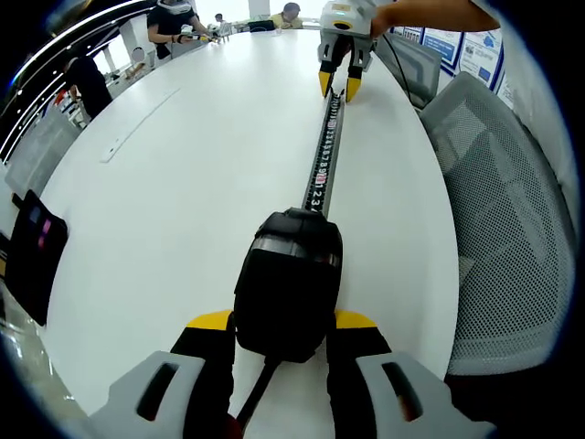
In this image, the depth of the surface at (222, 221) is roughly 19 centimetres.
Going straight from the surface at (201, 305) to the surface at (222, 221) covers 9 centimetres.
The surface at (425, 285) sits 15 centimetres from the camera.
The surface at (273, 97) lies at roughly 31 centimetres from the camera.
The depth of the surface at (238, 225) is 19 centimetres.
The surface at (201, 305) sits 15 centimetres from the camera.
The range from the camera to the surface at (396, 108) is 30 centimetres.
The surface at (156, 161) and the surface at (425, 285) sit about 39 centimetres from each other.
